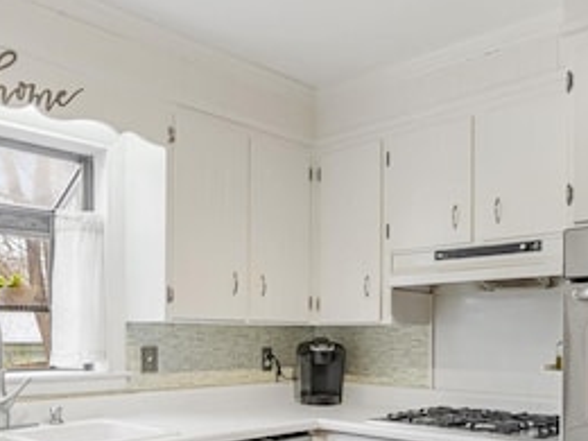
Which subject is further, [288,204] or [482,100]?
[288,204]

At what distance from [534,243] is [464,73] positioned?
0.85m

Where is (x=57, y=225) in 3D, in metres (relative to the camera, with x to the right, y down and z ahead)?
(-1.04, 0.04, 3.13)

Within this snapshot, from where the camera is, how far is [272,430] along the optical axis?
108 inches

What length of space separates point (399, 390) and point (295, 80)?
168 cm

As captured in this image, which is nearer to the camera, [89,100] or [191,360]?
[89,100]

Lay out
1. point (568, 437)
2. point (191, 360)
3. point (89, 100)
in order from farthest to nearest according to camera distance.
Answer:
point (191, 360)
point (89, 100)
point (568, 437)

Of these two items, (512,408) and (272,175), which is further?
(272,175)

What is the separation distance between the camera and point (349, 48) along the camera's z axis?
322 cm

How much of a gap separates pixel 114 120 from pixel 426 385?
75.0 inches

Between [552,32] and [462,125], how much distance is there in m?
0.51

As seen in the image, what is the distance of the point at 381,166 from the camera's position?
3.35 metres

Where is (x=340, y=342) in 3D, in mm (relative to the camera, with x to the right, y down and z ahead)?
(272, 710, 3778)

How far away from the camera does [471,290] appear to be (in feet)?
10.6

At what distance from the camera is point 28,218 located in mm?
3062

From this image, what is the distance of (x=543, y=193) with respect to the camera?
270cm

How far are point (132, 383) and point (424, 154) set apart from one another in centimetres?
171

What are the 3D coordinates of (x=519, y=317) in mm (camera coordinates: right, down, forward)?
(1047, 457, 3024)

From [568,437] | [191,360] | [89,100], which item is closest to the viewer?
[568,437]

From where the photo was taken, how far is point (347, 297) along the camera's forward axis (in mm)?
3401

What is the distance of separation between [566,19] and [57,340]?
2424 millimetres

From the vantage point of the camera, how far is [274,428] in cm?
275

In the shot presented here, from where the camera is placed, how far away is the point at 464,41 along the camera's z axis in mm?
3075
